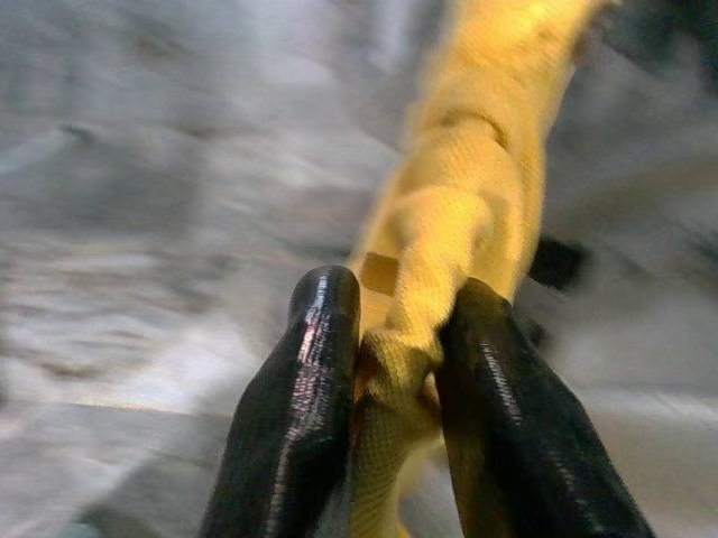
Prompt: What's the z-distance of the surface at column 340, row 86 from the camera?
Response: Close to 102.7cm.

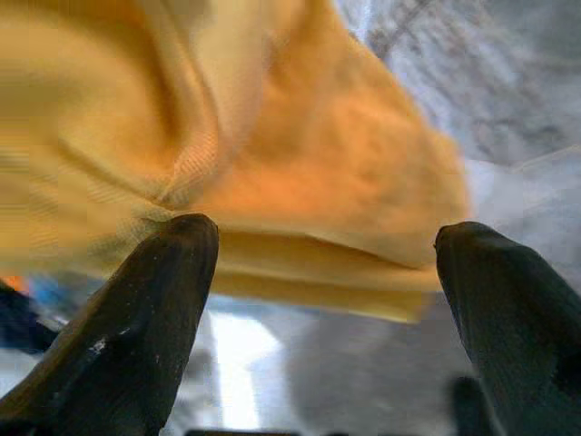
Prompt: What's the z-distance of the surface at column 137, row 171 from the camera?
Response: Close to 8.1cm.

